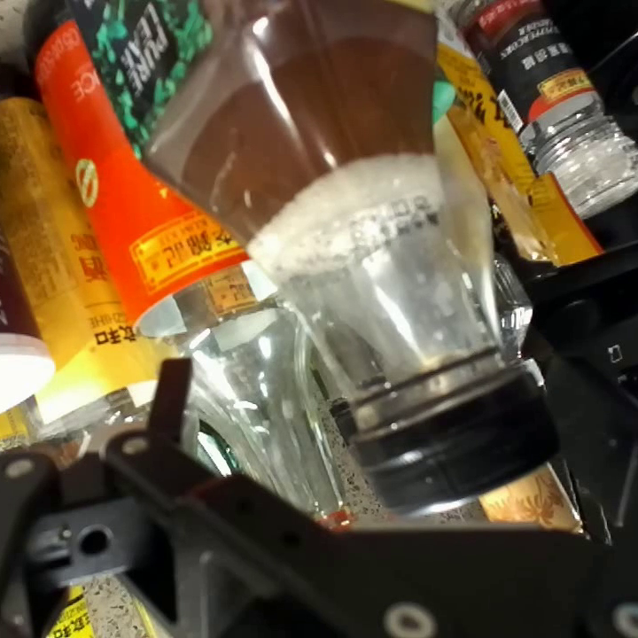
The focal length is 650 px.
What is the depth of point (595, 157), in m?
0.344
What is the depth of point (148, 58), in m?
0.165
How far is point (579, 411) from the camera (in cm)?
14.6
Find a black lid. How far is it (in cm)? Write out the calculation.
Location: (436, 462)
Edges: (371, 484), (548, 411)
Size in pixels = √((548 - 371)² + (484 - 411)²) = 191 px
Actual size ≈ 3.8 cm
Distance from the camera = focal length · actual size / size in pixels = 650 · 3.8 / 191 = 12.9 cm
